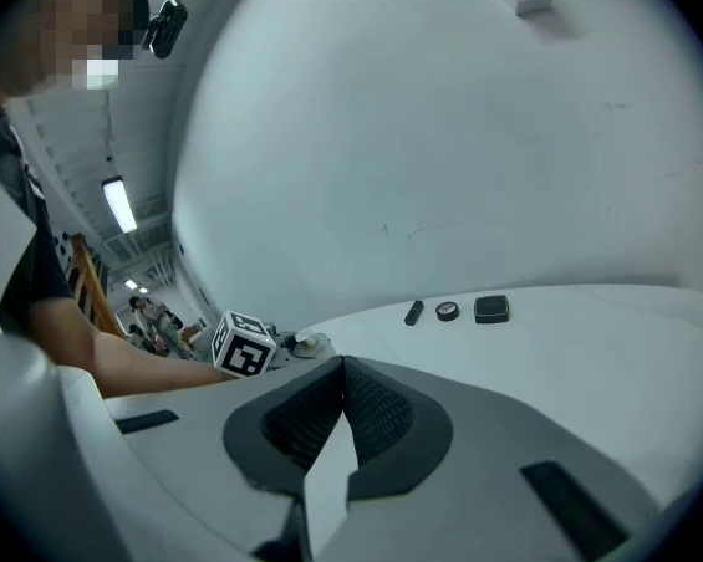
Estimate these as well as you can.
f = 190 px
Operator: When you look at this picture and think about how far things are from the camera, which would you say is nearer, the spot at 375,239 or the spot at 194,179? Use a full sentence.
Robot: Depth-wise, of the spot at 375,239 and the spot at 194,179, the nearer is the spot at 375,239.
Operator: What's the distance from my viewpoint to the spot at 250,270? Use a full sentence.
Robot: The distance from the camera to the spot at 250,270 is 102.1 cm.
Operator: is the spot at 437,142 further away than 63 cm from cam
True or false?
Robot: False
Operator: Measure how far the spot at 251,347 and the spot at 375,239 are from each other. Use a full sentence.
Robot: The spot at 251,347 and the spot at 375,239 sit about 39.5 cm from each other.
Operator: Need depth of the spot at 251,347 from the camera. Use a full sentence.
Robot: Measured from the camera, the spot at 251,347 is 22.2 cm away.
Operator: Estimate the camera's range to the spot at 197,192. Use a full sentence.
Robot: The estimated depth of the spot at 197,192 from the camera is 103.3 cm.
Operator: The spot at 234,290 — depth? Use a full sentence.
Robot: The camera sees the spot at 234,290 at a depth of 138.0 cm.
